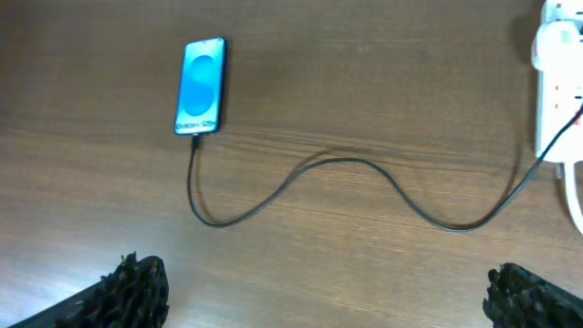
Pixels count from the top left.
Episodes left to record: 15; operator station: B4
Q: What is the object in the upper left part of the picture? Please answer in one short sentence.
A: It is a smartphone with a lit blue screen.
Q: How far do the fingertips need to slide left or right to match up with the white adapter at [565, 41] (inches)?
A: right: 9.9 inches
Q: Question for the scene: gripper goes 20 inches ahead in its facing direction — is the white adapter at [565, 41] still beyond it?
A: no
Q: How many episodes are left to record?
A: 15 episodes
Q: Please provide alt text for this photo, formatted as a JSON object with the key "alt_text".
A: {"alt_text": "A smartphone on a brown wooden surface, attached to a dark cable that curves across to a white power strip, with black gripper fingers at the lower corners."}
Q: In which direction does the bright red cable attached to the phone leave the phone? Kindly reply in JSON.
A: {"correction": "The cable attached to the phone is dark, not bright red.", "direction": "It leaves from the bottom end of the phone, towards the lower part of the picture."}
